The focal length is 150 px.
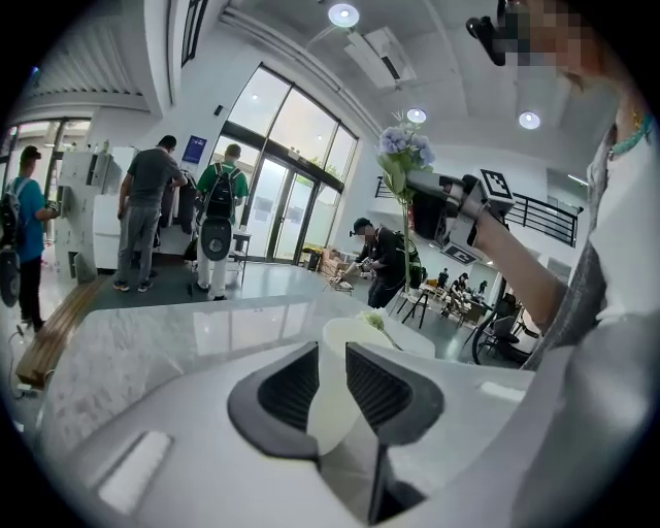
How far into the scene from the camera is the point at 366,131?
12.704ft

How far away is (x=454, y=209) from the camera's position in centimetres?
19.6

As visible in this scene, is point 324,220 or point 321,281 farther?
point 324,220

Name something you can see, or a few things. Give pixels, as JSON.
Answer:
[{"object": "vase", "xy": [363, 332]}, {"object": "glass doors", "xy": [296, 215]}]

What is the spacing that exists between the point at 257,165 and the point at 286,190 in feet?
2.79

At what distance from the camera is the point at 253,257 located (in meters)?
3.34

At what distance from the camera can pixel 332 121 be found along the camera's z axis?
338.7cm

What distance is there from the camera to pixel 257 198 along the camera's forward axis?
2.99 meters

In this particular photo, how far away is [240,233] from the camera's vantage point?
2078mm

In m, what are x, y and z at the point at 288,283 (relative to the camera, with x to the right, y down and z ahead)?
(-0.809, 0.332, 2.858)

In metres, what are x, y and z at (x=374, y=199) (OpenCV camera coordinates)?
(1.496, -2.274, 5.021)

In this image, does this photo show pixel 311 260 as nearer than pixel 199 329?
No

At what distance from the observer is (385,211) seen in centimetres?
473.9

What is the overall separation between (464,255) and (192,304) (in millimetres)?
728

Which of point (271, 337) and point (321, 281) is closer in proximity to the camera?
point (271, 337)

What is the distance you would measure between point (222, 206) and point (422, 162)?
5.837ft

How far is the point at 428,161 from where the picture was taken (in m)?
0.22

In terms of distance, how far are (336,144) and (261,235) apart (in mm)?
3274
